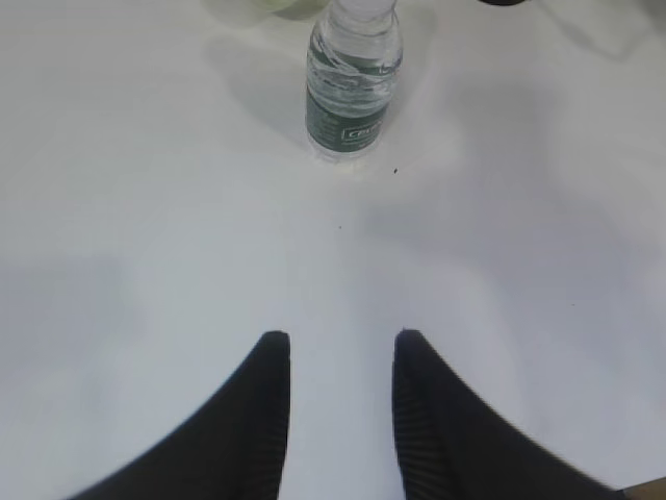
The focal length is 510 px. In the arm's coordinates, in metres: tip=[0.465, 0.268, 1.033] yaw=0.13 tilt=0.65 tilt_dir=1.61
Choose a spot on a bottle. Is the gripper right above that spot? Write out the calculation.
Bottle: at (354, 84)
Where the gripper would land: (310, 374)
Gap right in the picture ≈ 0.020 m
Gap up in the picture ≈ 0.169 m
Picture right, in the arm's axes = (cos(yaw), sin(yaw)) = (cos(0.13), sin(0.13)) = (0.992, 0.130)
Picture up, in the arm's axes = (-sin(yaw), cos(yaw)) = (-0.130, 0.992)
Move = gap right × picture right + gap up × picture up = 0.020 × (0.992, 0.130) + 0.169 × (-0.130, 0.992) = (-0.002, 0.170) m
New position = tip + move = (0.465, 0.268) + (-0.002, 0.170) = (0.463, 0.438) m
Distance to move = √((-0.002)² + 0.170²) = 0.170 m
Lined up (within 0.02 m)? 0.170 ≥ 0.02, so no
